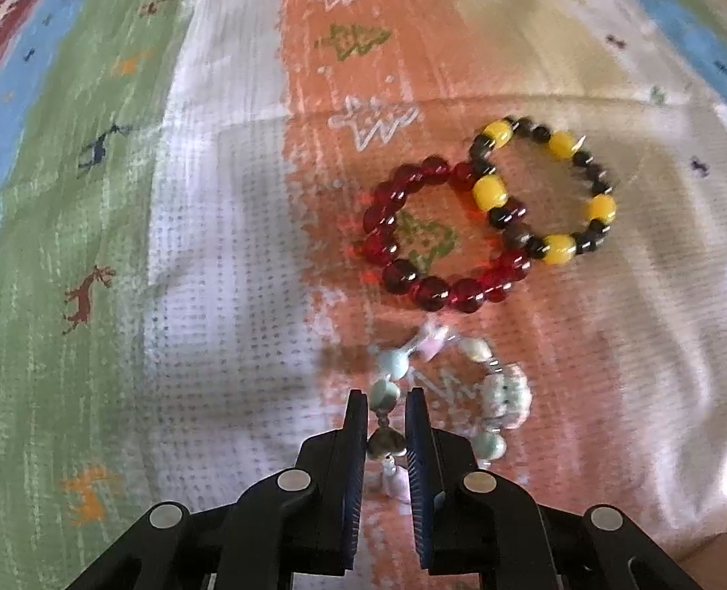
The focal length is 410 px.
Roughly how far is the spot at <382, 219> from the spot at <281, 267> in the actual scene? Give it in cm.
4.4 centimetres
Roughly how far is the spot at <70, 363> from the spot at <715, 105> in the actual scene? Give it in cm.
42.4 centimetres
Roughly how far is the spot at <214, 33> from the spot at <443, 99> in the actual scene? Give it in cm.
15.3 centimetres
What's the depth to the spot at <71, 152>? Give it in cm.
17.9 centimetres
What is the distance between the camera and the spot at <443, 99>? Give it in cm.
19.1 centimetres
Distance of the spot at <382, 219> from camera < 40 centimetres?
yes
